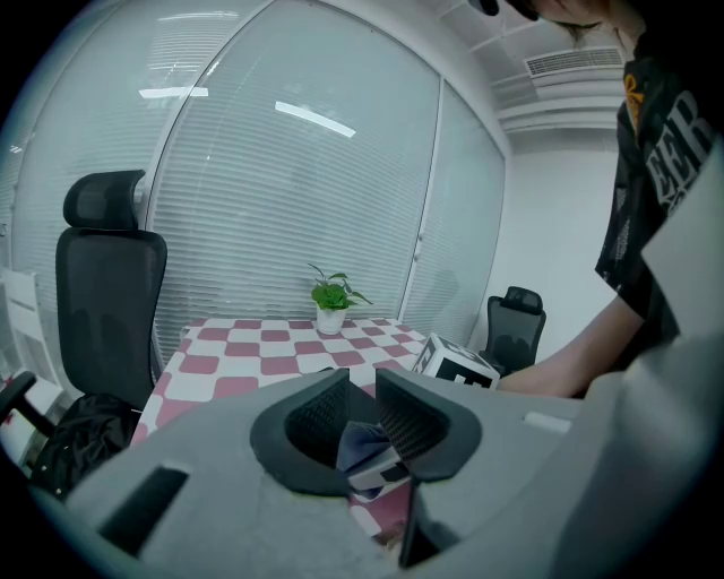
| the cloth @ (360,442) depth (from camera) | 5.9 inches |
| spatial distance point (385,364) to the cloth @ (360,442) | 12.0 inches |
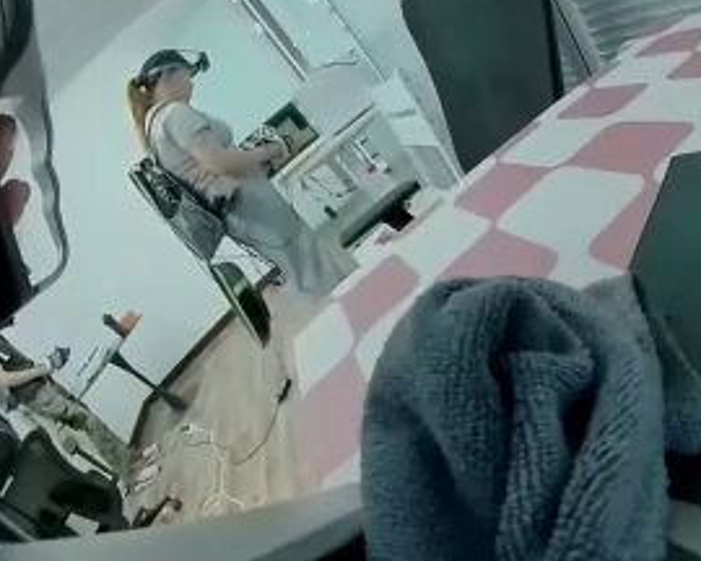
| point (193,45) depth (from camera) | 122.0 inches |
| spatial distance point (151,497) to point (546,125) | 126.1 inches |
